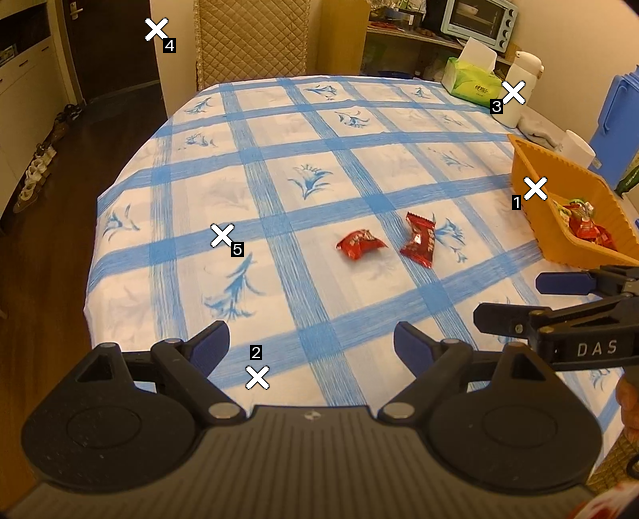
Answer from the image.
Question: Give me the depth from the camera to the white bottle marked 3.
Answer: Approx. 466 millimeters.

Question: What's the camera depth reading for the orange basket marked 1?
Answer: Approx. 297 millimeters.

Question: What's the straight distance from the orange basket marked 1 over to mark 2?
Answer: Approx. 383 millimeters.

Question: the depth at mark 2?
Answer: Approx. 201 millimeters.

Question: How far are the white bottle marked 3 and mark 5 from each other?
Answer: Approx. 649 millimeters.

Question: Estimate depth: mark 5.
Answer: Approx. 275 millimeters.

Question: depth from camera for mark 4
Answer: Approx. 846 millimeters.

